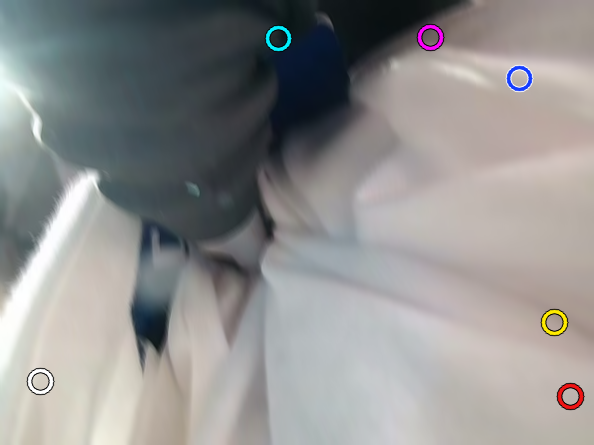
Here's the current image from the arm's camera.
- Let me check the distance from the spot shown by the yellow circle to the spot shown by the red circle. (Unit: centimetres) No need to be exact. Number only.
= 1
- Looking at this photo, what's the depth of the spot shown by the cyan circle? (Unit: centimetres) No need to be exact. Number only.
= 6
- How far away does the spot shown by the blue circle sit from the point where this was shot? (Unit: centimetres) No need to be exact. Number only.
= 5
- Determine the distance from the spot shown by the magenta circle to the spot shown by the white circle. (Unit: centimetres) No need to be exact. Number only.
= 11
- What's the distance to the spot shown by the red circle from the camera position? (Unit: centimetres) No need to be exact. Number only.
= 4
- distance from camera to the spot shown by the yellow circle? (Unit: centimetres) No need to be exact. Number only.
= 4
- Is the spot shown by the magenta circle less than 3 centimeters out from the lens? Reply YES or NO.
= NO
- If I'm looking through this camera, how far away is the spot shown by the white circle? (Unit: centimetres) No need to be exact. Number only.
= 6
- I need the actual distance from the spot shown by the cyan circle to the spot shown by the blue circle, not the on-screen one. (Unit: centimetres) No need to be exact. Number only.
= 5
